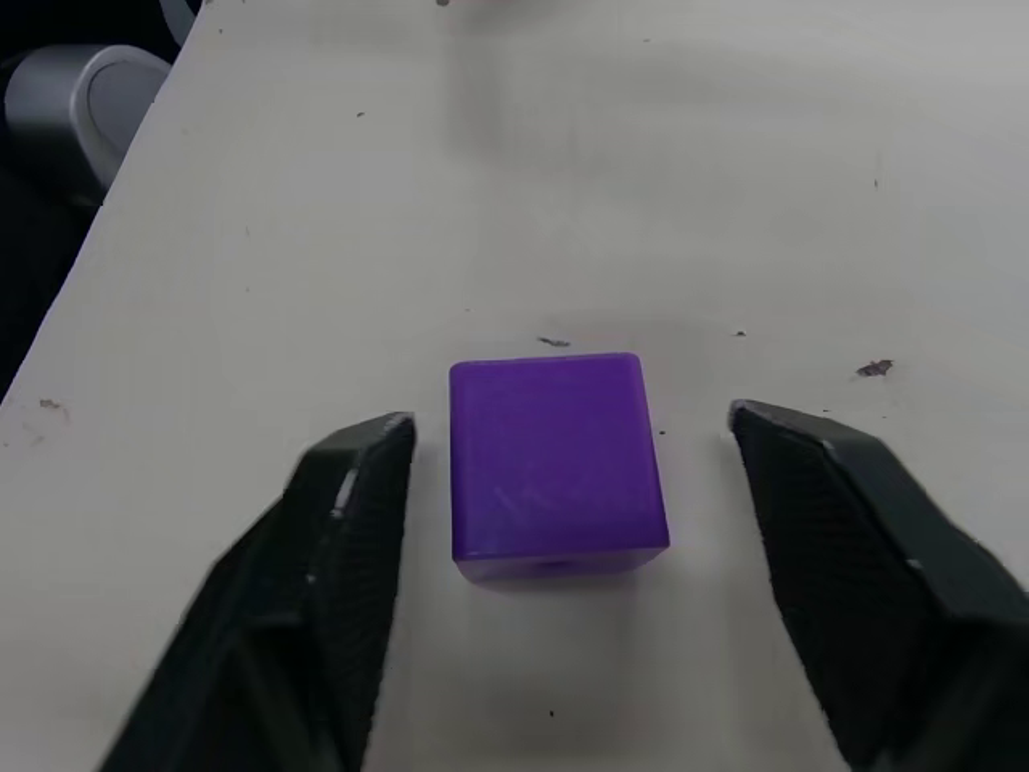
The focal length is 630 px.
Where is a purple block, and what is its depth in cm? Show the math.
Position in the image: (555, 459)
Edge pixels: (451, 473), (656, 462)
Apparent size = sqrt((656 - 451)^2 + (473 - 462)^2) = 205 px
True size ≈ 2.8 cm
Depth = focal length * true size / apparent size = 630 * 2.8 / 205 = 8.6 cm
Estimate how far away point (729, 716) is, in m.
0.091
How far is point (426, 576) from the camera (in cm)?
10.2
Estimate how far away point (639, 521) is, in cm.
8.4
